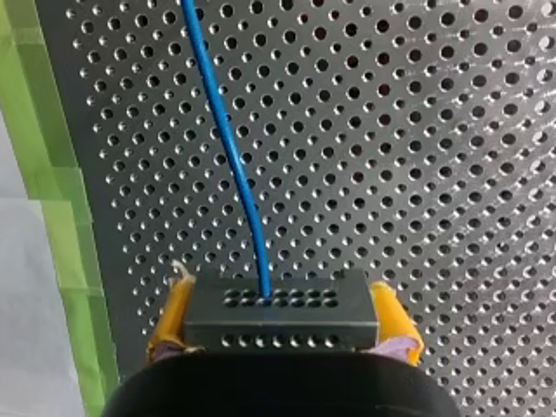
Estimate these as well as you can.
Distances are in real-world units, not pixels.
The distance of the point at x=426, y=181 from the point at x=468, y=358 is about 157 millimetres.
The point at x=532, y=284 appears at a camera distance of 390 millimetres.
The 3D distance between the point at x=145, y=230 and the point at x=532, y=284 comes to 300 millimetres.
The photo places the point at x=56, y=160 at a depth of 408 millimetres.
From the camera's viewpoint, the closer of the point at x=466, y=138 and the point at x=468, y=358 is the point at x=466, y=138.
